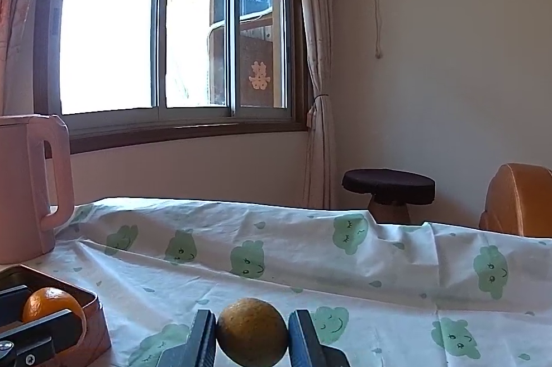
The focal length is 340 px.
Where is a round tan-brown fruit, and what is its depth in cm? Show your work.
Pixel: (252, 334)
Endpoints: (229, 305), (276, 363)
Apparent span = √((276 - 229)² + (363 - 305)²) = 75 px
Actual span ≈ 2.7 cm
Distance = focal length × actual span / apparent span = 340 × 2.7 / 75 = 12.2 cm
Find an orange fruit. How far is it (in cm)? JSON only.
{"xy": [44, 301], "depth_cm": 15.4}
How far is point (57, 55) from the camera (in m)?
1.01
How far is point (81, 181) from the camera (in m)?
1.21
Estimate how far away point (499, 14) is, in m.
1.48
